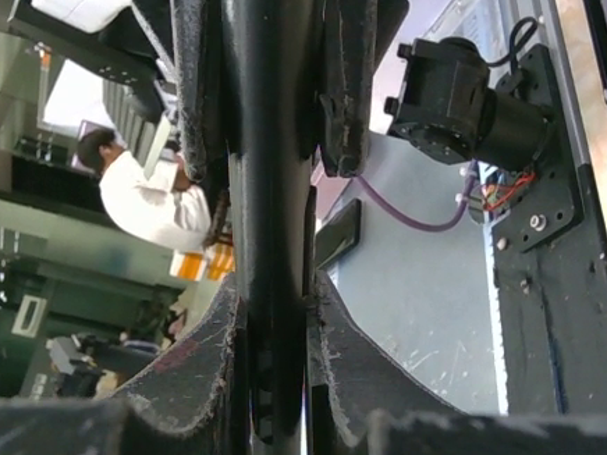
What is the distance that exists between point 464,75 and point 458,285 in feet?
0.716

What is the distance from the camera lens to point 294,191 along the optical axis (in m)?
0.094

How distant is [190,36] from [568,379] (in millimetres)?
430

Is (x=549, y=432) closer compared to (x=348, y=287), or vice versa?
(x=549, y=432)

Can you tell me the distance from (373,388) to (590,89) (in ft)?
1.606

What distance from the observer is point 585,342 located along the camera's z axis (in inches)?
16.94

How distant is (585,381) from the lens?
1.383 ft

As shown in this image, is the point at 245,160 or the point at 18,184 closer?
the point at 245,160

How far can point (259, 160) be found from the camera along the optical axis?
0.292 ft

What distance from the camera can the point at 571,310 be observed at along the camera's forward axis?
0.450 m

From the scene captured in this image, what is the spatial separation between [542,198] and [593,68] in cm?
11.6

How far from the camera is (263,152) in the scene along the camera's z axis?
88 millimetres

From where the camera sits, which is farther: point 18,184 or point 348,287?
point 18,184

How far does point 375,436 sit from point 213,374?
54mm

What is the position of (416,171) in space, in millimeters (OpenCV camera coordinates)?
(141, -70, 751)

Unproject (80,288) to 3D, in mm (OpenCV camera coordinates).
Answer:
(-1731, 470, 4669)

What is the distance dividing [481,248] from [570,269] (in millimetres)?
122

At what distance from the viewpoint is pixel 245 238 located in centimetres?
10.1

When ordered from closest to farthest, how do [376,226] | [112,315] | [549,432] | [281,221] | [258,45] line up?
[549,432], [258,45], [281,221], [376,226], [112,315]

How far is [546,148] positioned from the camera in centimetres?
51.2

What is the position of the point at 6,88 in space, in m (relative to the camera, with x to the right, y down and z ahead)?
(-2.144, -1.005, 4.261)

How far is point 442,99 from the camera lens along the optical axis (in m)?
0.467

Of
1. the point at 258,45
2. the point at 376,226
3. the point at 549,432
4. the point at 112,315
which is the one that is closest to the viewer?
the point at 549,432
